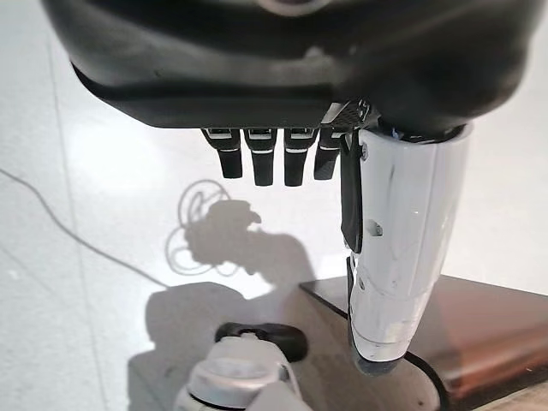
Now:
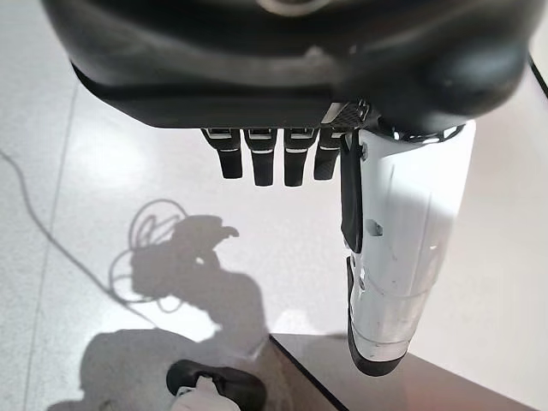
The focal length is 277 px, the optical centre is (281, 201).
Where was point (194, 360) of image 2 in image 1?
[237, 322]
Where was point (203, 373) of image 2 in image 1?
[245, 330]
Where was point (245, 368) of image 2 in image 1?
[285, 319]
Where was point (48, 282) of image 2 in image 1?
[89, 281]
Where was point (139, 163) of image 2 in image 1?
[137, 153]
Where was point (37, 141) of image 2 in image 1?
[37, 156]
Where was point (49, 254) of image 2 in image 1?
[82, 257]
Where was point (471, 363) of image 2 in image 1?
[507, 274]
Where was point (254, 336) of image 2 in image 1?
[287, 290]
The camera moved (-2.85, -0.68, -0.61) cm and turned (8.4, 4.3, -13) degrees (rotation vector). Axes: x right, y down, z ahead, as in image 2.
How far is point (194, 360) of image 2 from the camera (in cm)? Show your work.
Match in image 1: (237, 322)
Lens distortion: small
Corrected for the turn = (237, 322) rotated by (-8.4, -4.3, 13) degrees = (177, 359)
Disparity in x = 177 − 194 = -17 px
Pixels from centre = 177 − 281 = -104 px
Depth = (focal length × move right − pixels from centre × move ahead) / disparity = (277 × (-2.85) − (-104) × (-0.61)) / (-17) = (-789.45 − 63.44) / (-17) = -852.89 / (-17) = 50.2 cm
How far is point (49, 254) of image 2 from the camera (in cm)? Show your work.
Match in image 1: (82, 257)
Lens distortion: small
Corrected for the turn = (82, 257) rotated by (-8.4, -4.3, 13) degrees = (29, 251)
Disparity in x = 29 − 49 = -20 px
Pixels from centre = 29 − 281 = -252 px
Depth = (focal length × move right − pixels from centre × move ahead) / disparity = (277 × (-2.85) − (-252) × (-0.61)) / (-20) = (-789.45 − 153.72) / (-20) = -943.17 / (-20) = 47.2 cm
